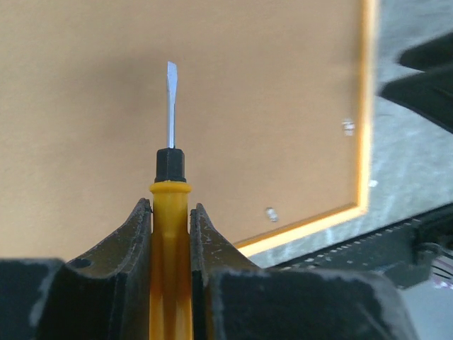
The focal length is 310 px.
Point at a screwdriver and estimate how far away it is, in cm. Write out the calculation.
Location: (170, 189)
Edges: (153, 200), (187, 200)
Span in pixels = 187 - 153 = 34 px
True span ≈ 1.5 cm
Distance from the camera = focal length × true span / span in pixels = 310 × 1.5 / 34 = 13.7 cm
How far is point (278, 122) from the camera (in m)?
0.318
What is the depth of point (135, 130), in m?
0.269
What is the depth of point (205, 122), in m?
0.290
